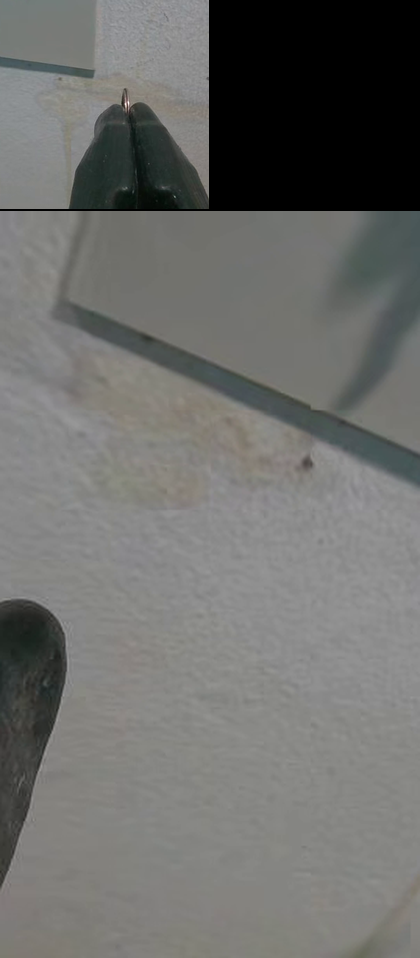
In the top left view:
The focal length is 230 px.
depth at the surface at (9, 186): 29.4 centimeters
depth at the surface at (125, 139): 7.0 centimeters
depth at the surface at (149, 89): 19.2 centimeters
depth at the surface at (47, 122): 23.0 centimeters
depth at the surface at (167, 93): 18.9 centimeters
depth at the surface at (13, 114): 23.8 centimeters
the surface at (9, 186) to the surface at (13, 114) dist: 11.3 centimeters
